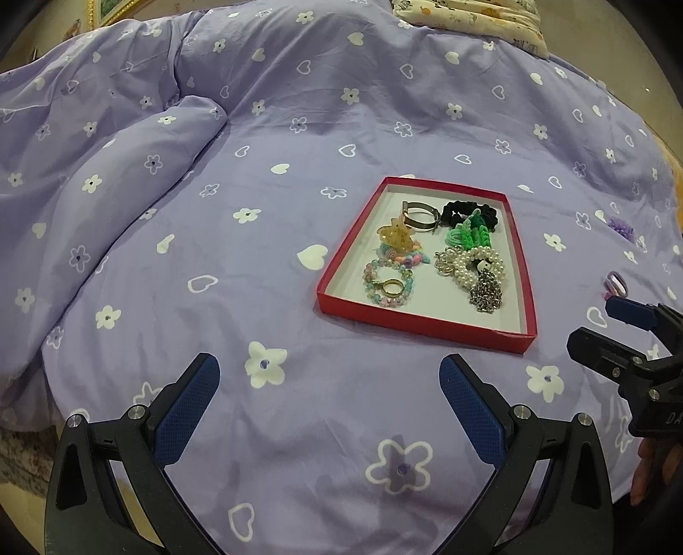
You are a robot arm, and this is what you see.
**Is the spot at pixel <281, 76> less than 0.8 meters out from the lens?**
yes

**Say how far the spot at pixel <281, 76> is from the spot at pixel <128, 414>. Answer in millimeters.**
688

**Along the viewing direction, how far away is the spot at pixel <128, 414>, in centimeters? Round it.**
6

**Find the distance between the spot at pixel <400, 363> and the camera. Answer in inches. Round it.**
8

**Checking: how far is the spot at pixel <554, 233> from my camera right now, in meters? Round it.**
0.31

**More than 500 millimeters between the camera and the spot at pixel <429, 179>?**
no

